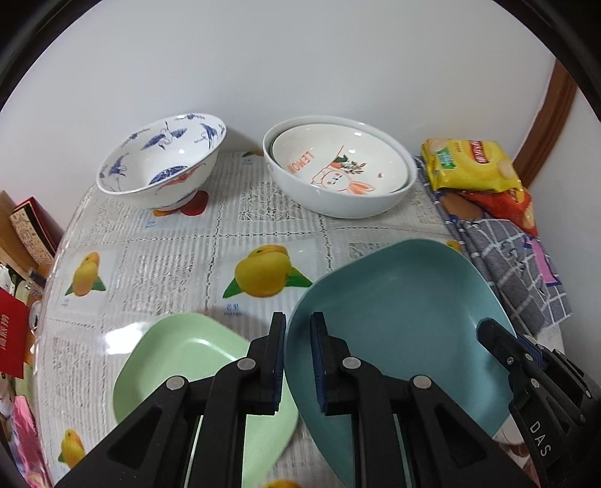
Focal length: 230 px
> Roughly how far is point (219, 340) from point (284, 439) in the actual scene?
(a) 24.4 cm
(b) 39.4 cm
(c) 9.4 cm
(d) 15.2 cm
c
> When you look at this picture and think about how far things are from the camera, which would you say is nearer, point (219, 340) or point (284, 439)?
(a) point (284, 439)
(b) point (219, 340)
a
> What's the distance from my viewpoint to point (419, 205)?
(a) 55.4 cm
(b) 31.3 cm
b
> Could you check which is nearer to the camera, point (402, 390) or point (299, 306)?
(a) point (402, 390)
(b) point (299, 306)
a
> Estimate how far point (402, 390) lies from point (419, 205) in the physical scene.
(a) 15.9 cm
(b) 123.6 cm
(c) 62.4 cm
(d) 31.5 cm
d
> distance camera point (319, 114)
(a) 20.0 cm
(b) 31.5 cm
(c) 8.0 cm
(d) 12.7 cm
b
